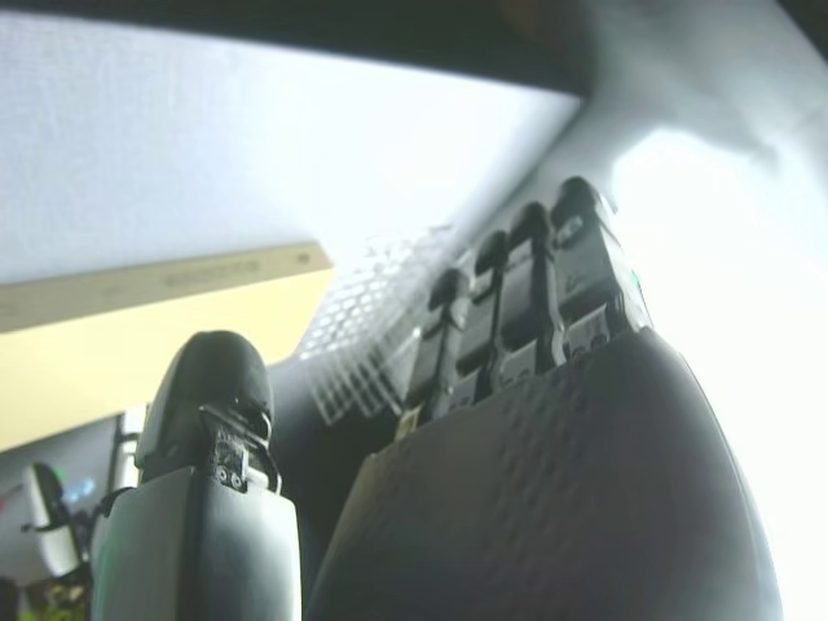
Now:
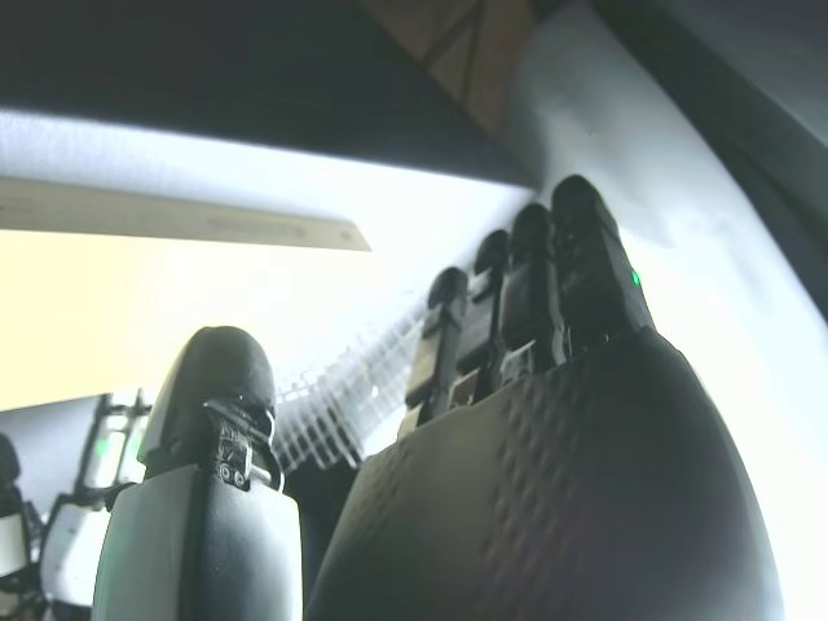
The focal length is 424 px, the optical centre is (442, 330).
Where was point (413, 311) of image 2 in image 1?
[450, 250]
